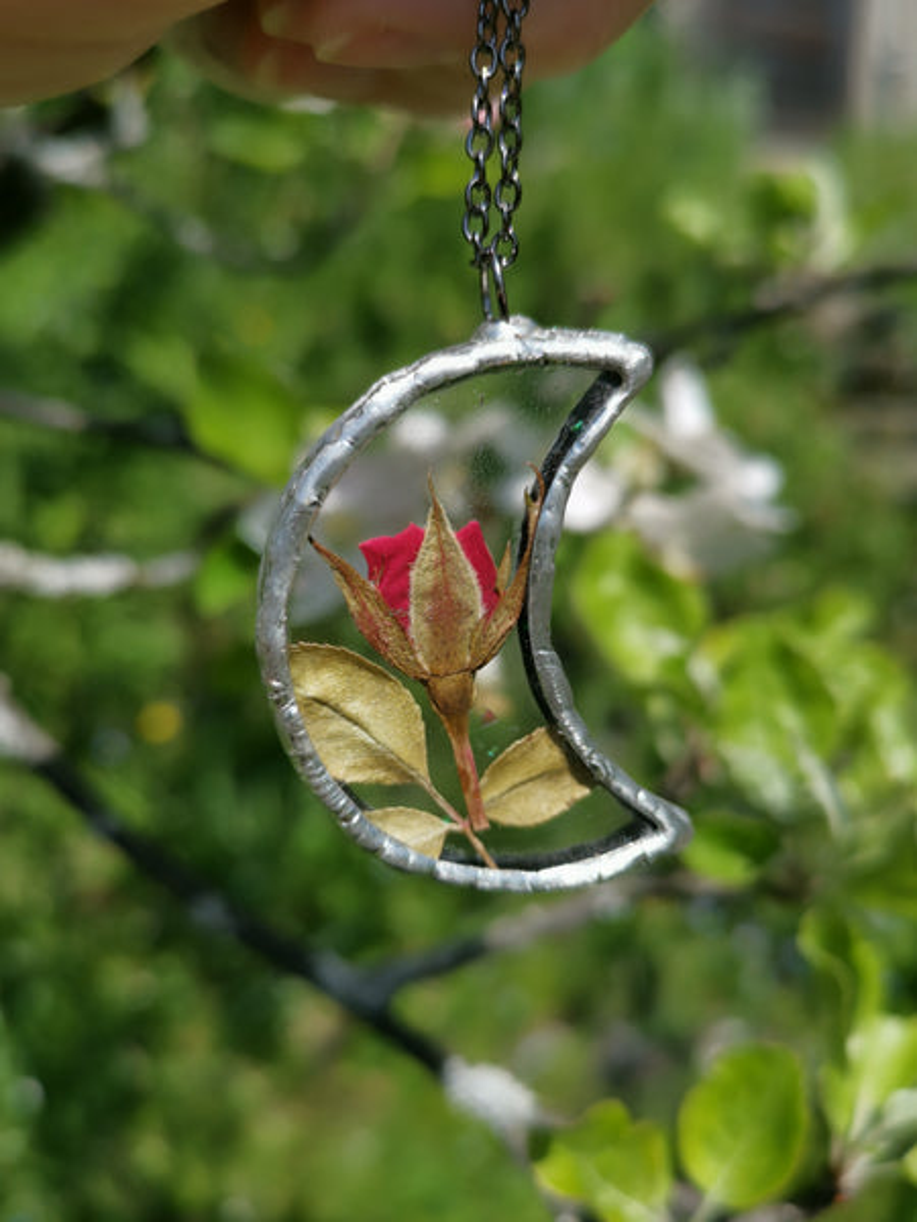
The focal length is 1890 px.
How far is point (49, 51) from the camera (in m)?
0.143
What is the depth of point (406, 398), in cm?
14.1
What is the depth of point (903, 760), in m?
0.206
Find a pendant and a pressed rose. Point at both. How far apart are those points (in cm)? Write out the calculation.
Pendant: pixel (453, 646), depth ≈ 14.8 cm
Pressed rose: pixel (439, 616), depth ≈ 14.7 cm
Difference across the image ≈ 0.3 cm
Depth difference = 14.8 − 14.7 = 0.1 cm
Distance = √(difference across the image² + depth difference²) = √(0.3² + 0.1²) = 0.3 cm
